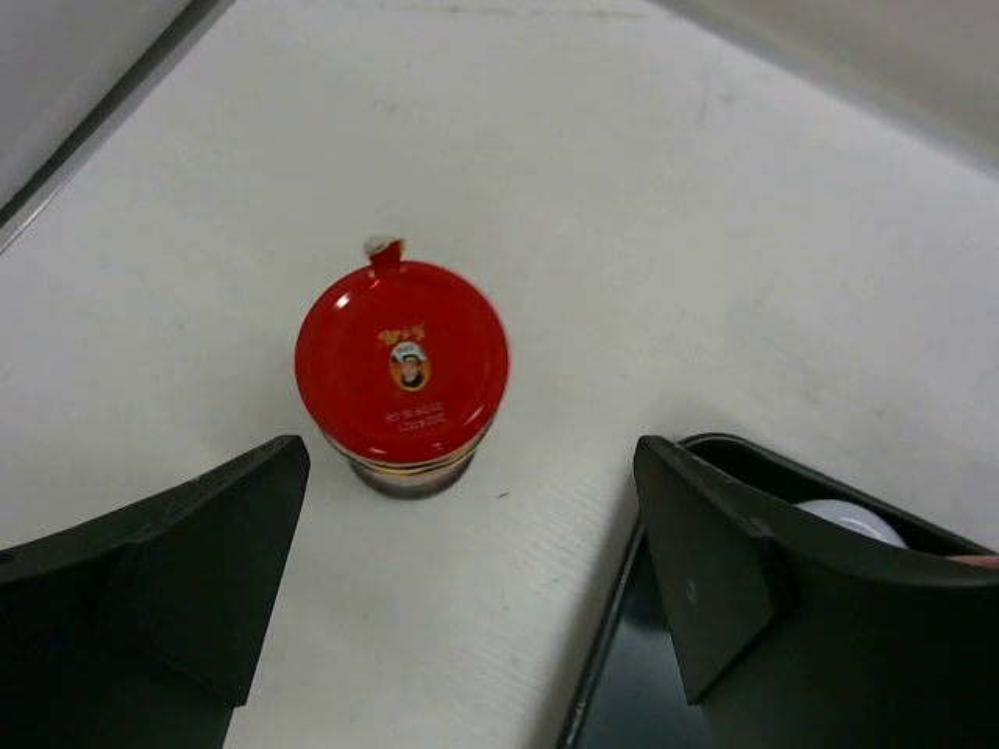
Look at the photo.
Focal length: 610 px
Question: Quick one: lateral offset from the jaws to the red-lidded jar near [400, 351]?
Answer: The sideways correction needed to align the end effector with the red-lidded jar near [400, 351] is 2.2 cm to the left.

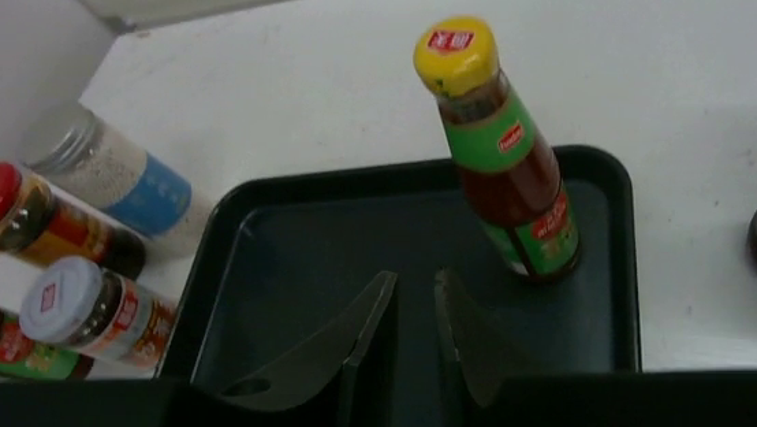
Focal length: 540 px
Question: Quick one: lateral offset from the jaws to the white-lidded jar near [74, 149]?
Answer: The sideways correction needed to align the end effector with the white-lidded jar near [74, 149] is 24.4 cm to the left.

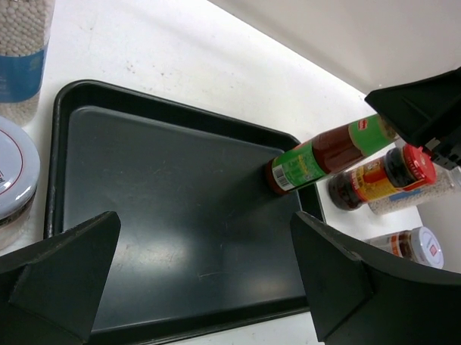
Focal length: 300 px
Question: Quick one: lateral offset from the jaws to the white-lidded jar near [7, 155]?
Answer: The sideways correction needed to align the end effector with the white-lidded jar near [7, 155] is 10.4 cm to the left.

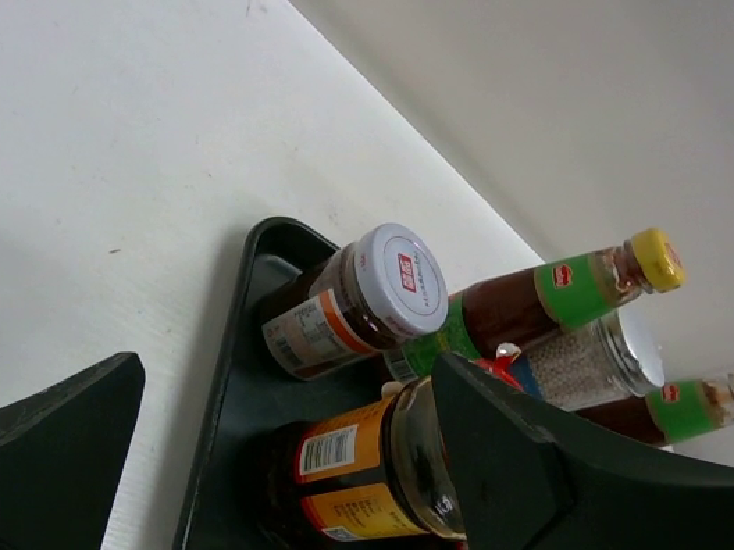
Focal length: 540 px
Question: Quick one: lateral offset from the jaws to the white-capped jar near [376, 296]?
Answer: The sideways correction needed to align the end effector with the white-capped jar near [376, 296] is 4.0 cm to the right.

